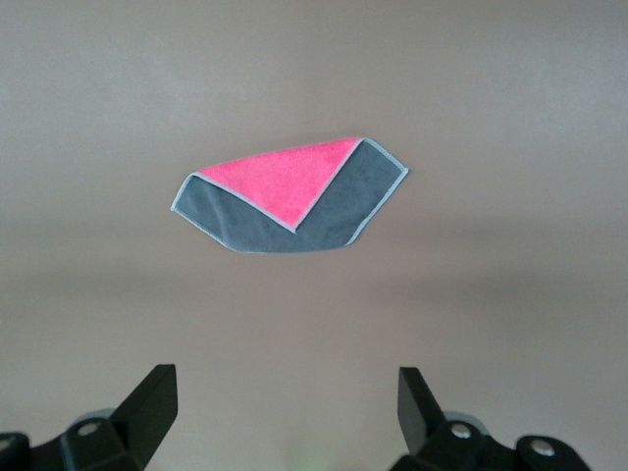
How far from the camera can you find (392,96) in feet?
1.61

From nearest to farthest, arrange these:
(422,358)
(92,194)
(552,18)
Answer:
(552,18) → (92,194) → (422,358)

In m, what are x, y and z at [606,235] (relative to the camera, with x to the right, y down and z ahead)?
(0.404, -0.002, 0.523)

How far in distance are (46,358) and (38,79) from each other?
421mm

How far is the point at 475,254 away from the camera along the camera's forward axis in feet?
1.76

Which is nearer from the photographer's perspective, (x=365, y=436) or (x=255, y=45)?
(x=255, y=45)

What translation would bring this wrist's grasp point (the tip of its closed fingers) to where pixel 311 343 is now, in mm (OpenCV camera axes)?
(3, 103, 414)

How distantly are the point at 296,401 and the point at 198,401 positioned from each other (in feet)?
0.52

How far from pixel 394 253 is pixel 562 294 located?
0.829 ft

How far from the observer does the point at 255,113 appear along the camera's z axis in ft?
1.64

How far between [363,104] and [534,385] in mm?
494

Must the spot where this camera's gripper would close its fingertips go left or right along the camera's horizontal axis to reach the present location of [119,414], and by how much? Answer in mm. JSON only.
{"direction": "left", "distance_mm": 49}

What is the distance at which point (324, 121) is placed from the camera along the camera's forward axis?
1.646 ft

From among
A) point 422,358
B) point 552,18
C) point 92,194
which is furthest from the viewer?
point 422,358

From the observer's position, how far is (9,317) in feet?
1.93

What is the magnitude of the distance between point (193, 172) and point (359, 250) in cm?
25.5

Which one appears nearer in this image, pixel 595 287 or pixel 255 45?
pixel 255 45

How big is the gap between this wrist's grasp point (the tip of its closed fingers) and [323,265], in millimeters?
385

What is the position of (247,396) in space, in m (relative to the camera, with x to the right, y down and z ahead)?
(-0.110, 0.255, 0.604)

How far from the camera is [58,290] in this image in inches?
22.54

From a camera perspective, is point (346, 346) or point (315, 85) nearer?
point (315, 85)

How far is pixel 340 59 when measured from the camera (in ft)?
1.58

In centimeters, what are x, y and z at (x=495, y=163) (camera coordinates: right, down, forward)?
(23.9, -9.9, 50.6)

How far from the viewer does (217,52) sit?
0.48 metres

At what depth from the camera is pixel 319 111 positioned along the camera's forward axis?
19.63 inches

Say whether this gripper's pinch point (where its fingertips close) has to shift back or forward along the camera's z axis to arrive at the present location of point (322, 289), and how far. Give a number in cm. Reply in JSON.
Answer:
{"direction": "forward", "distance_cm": 39.3}

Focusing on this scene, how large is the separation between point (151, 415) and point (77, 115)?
52.0cm
